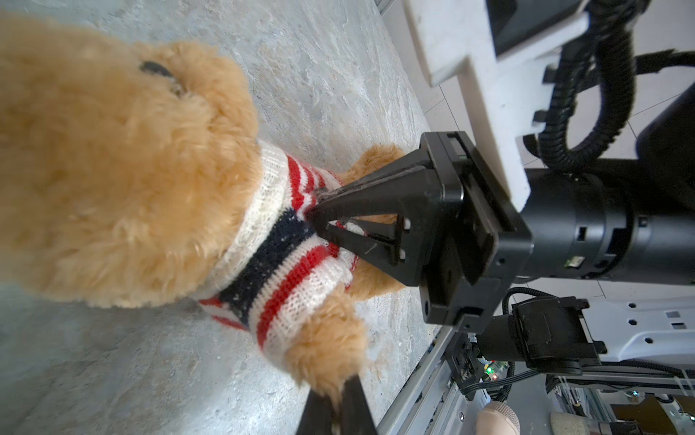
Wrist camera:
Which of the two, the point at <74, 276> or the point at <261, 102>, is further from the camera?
The point at <261, 102>.
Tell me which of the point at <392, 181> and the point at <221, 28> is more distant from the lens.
The point at <221, 28>.
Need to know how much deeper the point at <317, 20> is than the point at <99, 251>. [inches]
13.4 inches.
